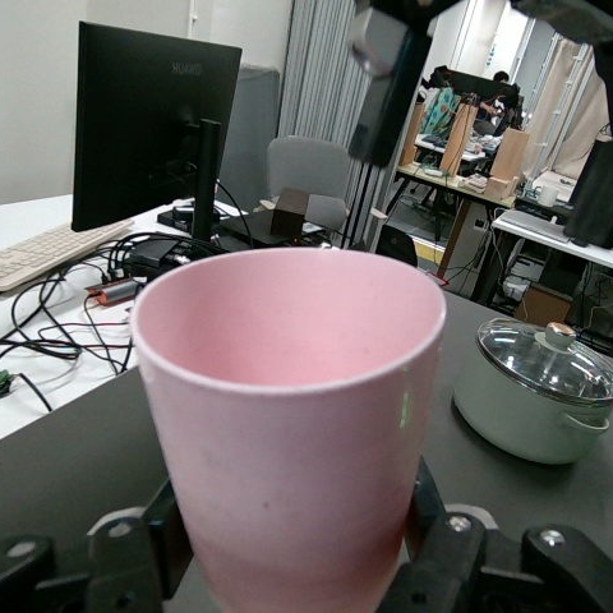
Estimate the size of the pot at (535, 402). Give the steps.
True size ≈ 21.9 cm
Edge pixels: (508, 453), (567, 327)
Apparent size = √((567 − 508)² + (453 − 327)²) = 139 px
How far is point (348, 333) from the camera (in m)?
0.138
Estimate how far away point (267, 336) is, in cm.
13.9
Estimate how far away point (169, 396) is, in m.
0.089
